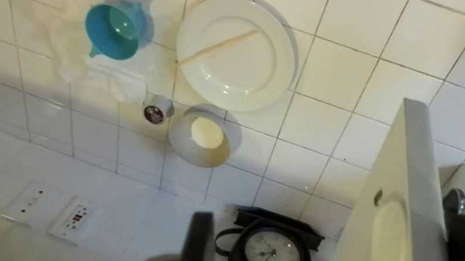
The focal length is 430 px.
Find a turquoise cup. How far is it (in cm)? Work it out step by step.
Pixel: (116, 21)
Endpoints: (86, 30), (145, 30)
Apparent size = 145 − 86 = 59 px
True size ≈ 10.1 cm
Depth = focal length × true size / apparent size = 430 × 10.1 / 59 = 73.6 cm
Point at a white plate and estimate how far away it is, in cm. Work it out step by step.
Pixel: (239, 75)
Endpoints: (188, 12), (282, 95)
Apparent size = √((282 − 188)² + (95 − 12)²) = 125 px
True size ≈ 21.1 cm
Depth = focal length × true size / apparent size = 430 × 21.1 / 125 = 72.6 cm
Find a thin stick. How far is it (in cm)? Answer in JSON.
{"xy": [241, 37], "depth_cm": 72.9}
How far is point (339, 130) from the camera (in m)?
0.81
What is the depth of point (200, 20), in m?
0.73
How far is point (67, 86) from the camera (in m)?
0.91
